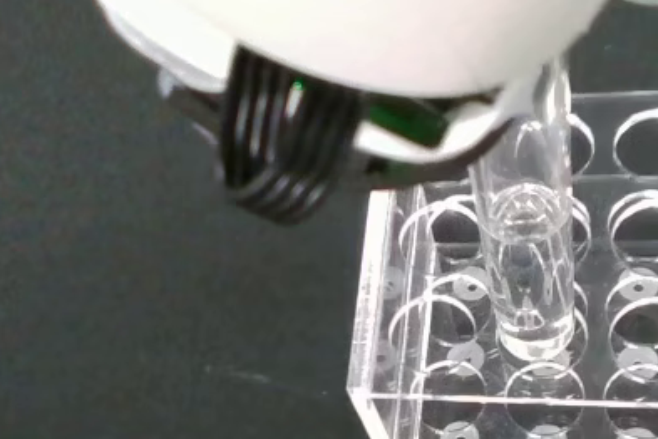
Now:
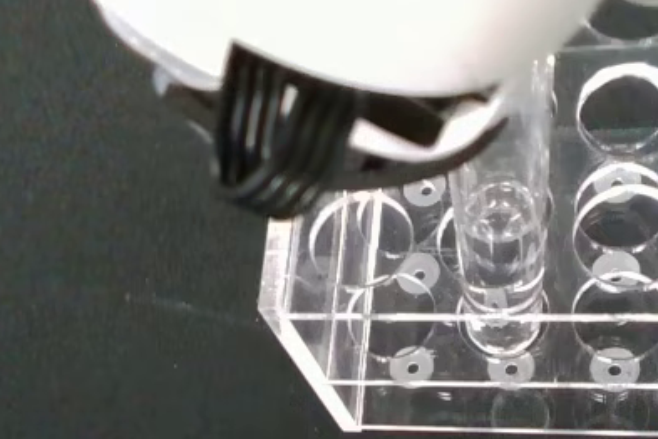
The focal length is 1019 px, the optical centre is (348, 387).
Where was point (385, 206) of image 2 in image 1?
[438, 302]
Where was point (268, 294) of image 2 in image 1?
[355, 376]
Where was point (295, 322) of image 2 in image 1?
[374, 401]
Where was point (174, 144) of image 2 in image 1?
[252, 238]
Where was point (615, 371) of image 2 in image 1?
out of view
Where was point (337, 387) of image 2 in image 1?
out of view
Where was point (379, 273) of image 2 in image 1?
[435, 359]
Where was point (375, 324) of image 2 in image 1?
[433, 403]
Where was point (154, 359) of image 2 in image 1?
[232, 424]
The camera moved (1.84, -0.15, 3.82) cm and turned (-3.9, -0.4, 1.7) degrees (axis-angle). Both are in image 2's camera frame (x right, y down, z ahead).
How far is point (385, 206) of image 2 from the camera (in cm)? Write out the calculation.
In image 1: (438, 302)
Lens distortion: small
With the camera's turn undone = (438, 302) rotated by (3.9, 0.4, -1.7) degrees = (442, 229)
Disparity in x = 442 - 385 = 57 px
Pixels from centre = 442 - 348 = 94 px
Depth = (focal length × move right - pixels from centre × move ahead) / disparity = (1019 × 1.84 - 94 × 3.82) / 57 = (1874.96 - 359.08) / 57 = 1515.88 / 57 = 26.6 cm
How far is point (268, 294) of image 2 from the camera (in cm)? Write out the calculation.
In image 1: (355, 376)
Lens distortion: small
With the camera's turn undone = (355, 376) rotated by (3.9, 0.4, -1.7) degrees = (361, 306)
Disparity in x = 361 - 268 = 93 px
Pixels from centre = 361 - 348 = 13 px
Depth = (focal length × move right - pixels from centre × move ahead) / disparity = (1019 × 1.84 - 13 × 3.82) / 93 = (1874.96 - 49.66) / 93 = 1825.3 / 93 = 19.6 cm
